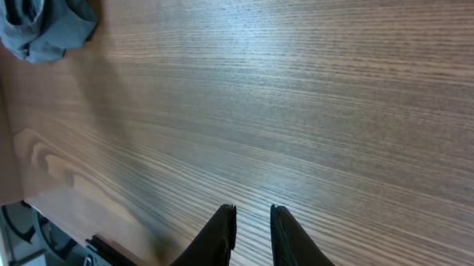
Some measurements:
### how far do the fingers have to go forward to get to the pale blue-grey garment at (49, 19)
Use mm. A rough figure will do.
300

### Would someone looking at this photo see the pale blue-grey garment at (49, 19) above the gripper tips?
yes

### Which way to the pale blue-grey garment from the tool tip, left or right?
left

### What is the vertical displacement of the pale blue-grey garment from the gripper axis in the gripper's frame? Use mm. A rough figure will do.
up: 54

